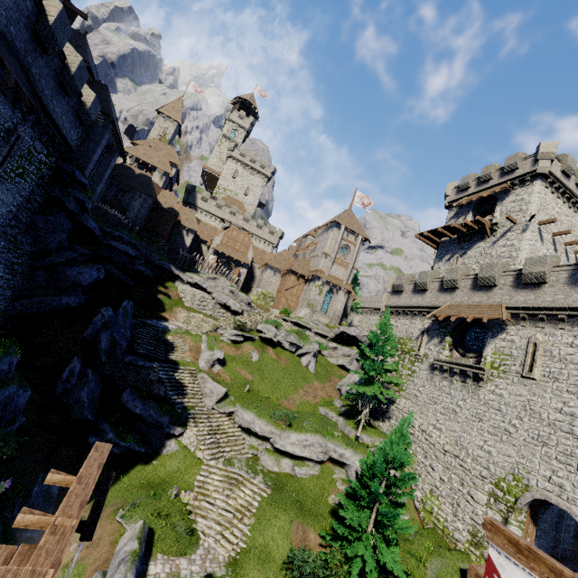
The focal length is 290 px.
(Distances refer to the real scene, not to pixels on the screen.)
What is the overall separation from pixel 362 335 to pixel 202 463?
86.4 feet

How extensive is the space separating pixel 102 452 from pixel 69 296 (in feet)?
72.3

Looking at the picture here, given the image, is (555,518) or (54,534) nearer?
(54,534)

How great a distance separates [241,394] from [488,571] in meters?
19.6

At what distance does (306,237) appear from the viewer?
5347 cm

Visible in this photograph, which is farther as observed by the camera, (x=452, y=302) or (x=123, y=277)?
(x=123, y=277)

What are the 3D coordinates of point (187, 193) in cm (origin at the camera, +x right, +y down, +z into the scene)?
(-1974, -1851, 5616)

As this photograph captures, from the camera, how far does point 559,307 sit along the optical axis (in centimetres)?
1695

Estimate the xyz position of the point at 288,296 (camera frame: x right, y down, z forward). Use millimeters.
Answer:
(-69, 1173, 44156)

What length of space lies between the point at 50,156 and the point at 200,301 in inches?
750

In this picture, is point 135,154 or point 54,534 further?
point 135,154

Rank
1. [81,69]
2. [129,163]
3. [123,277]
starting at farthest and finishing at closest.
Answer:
[129,163]
[123,277]
[81,69]

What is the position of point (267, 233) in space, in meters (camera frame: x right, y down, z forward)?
(-4.56, -11.92, 62.03)

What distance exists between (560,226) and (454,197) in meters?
10.9

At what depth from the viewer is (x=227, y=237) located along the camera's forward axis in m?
44.2

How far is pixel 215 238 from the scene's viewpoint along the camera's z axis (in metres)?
43.4

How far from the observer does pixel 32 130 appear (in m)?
15.8

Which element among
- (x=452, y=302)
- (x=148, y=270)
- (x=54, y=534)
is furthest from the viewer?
(x=148, y=270)

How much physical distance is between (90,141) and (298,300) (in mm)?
30894

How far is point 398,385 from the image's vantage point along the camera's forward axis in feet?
77.3

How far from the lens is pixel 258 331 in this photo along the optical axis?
32.2 meters

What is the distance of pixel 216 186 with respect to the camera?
64125mm

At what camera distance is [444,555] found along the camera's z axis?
50.8 feet
